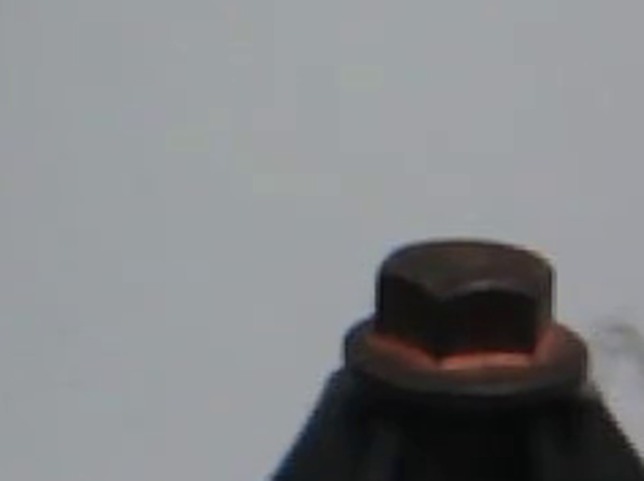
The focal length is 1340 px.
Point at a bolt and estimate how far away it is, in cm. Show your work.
Pixel: (455, 294)
Edge pixels: (463, 240), (463, 357)
Size in the image = 357 - 240 = 117 px
Actual size ~ 1.0 cm
Depth = focal length * actual size / size in the image = 1340 * 1.0 / 117 = 11.5 cm
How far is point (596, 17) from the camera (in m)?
0.61
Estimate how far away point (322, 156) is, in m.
0.65
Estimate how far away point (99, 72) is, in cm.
67.2
